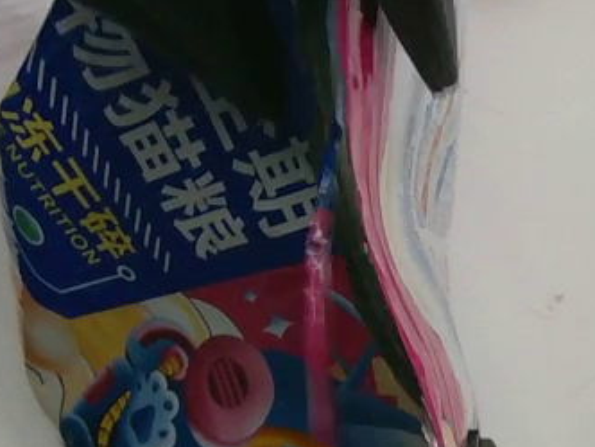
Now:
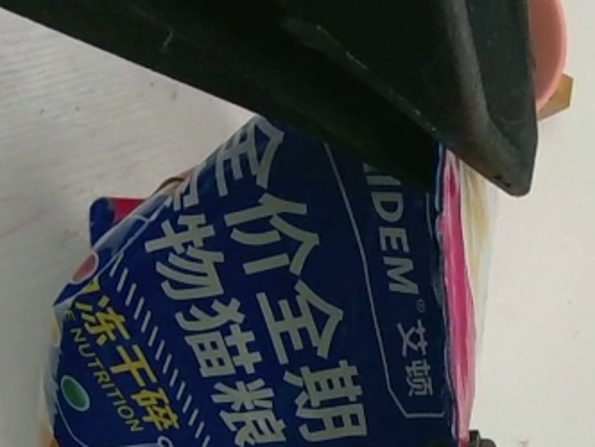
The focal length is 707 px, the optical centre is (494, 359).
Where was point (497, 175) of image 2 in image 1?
moved
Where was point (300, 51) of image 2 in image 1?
moved
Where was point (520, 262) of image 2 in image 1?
[549, 104]
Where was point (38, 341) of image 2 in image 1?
hidden
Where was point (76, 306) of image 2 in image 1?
moved
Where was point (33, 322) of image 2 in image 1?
hidden
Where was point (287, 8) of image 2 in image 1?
moved
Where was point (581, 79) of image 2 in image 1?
out of view
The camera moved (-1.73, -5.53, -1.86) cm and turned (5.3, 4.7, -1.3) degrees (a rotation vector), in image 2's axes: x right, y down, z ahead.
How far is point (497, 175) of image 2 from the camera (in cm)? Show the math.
In image 1: it moved, so can't triangulate
Depth by eye ≈ 11.7 cm
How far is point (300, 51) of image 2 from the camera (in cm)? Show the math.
In image 1: it moved, so can't triangulate
Depth by eye ≈ 9.8 cm
